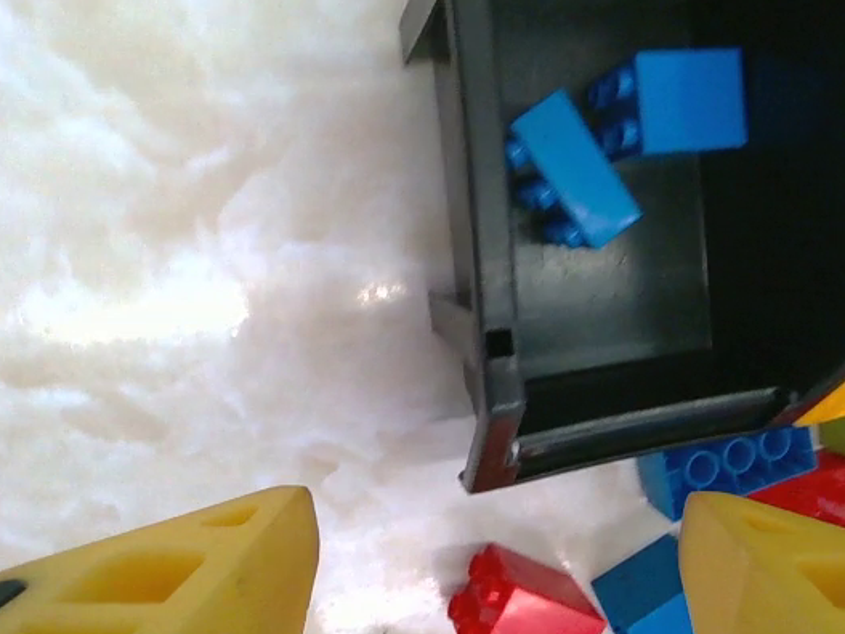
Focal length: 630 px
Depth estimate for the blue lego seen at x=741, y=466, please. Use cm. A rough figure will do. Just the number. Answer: 23
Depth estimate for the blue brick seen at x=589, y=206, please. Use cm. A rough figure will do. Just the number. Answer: 20
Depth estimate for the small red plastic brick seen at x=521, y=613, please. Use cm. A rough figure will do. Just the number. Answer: 21
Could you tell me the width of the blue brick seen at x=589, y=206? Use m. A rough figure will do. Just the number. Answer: 0.03
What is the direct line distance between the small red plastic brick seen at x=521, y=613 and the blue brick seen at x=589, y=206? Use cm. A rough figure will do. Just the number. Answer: 13
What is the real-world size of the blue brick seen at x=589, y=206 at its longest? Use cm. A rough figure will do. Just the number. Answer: 5
